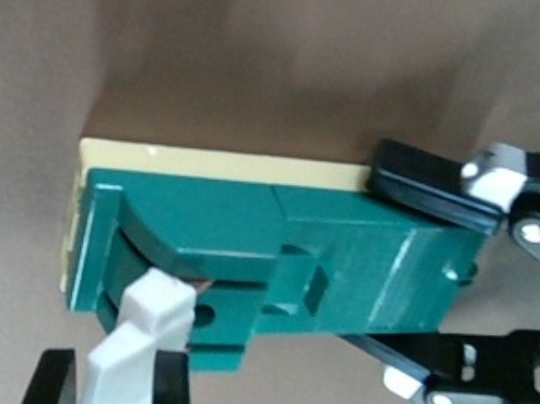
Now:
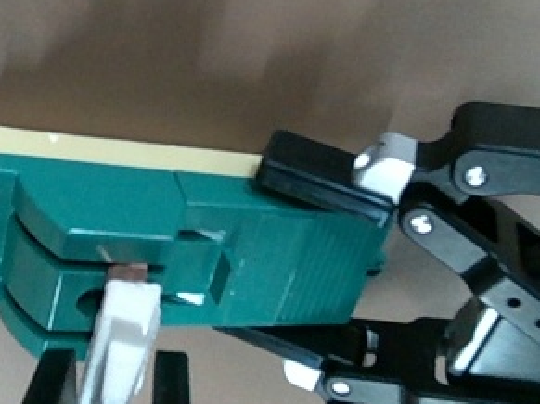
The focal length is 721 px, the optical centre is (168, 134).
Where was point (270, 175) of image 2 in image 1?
[382, 183]
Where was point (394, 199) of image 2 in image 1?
[504, 208]
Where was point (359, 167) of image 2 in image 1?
[467, 177]
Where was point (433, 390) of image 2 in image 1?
[534, 400]
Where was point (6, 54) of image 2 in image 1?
[110, 66]
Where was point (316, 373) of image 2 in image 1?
[416, 383]
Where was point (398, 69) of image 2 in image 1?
[492, 74]
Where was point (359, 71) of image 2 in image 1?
[454, 76]
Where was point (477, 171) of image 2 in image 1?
out of view
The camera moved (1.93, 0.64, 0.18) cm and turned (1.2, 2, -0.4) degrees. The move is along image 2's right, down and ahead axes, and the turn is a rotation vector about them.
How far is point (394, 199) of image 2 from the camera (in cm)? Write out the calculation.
Same point in image 1: (504, 208)
Lens distortion: small
Without the rotation = (504, 208) rotated by (-1.2, -2, 0.4) degrees = (474, 224)
Disparity in x = 474 − 394 = 80 px
Pixels from centre = 474 − 168 = 306 px
Depth = (focal length × move right − pixels from centre × move ahead) / disparity = (721 × 1.93 − 306 × 0.18) / 80 = (1391.53 − 55.08) / 80 = 1336.45 / 80 = 16.7 cm
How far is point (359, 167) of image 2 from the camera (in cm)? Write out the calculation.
Same point in image 1: (467, 177)
Lens distortion: small
Without the rotation = (467, 177) rotated by (-1.2, -2, 0.4) degrees = (438, 193)
Disparity in x = 438 − 359 = 79 px
Pixels from centre = 438 − 168 = 270 px
Depth = (focal length × move right − pixels from centre × move ahead) / disparity = (721 × 1.93 − 270 × 0.18) / 79 = (1391.53 − 48.6) / 79 = 1342.93 / 79 = 17.0 cm
